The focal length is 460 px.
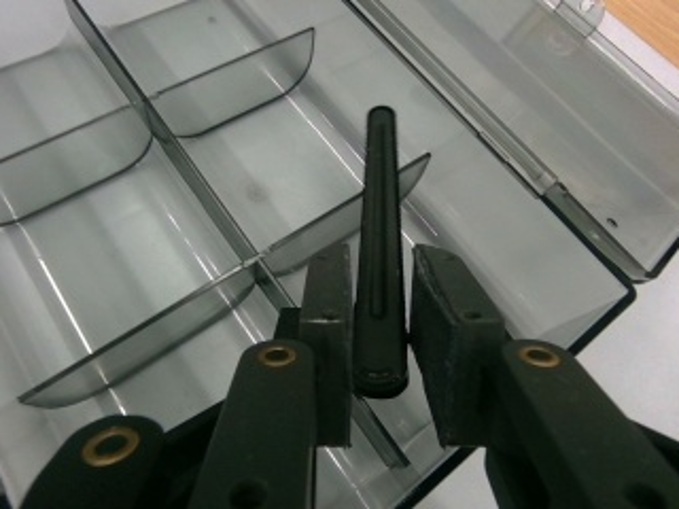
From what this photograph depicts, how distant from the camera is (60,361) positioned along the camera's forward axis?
0.396ft

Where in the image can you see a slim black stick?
(378, 244)

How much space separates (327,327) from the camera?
0.076 m

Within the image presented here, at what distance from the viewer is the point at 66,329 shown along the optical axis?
124 millimetres

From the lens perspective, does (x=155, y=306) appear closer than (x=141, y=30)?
Yes

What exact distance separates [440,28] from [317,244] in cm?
12.2

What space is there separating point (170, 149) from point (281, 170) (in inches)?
1.37

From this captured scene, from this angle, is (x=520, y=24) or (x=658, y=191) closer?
(x=658, y=191)

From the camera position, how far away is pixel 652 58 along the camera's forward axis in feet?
0.660

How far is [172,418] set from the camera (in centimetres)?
11.8

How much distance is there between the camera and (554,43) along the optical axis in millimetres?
197

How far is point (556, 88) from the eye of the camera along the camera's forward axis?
0.186m

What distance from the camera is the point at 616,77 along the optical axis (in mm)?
193

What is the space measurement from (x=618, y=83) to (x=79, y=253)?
21.3cm

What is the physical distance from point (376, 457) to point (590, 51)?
18.9cm

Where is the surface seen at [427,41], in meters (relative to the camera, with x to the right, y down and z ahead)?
(0.036, -0.088, 0.188)

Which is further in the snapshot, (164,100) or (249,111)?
(249,111)

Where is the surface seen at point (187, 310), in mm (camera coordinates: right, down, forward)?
(-37, 14, 111)
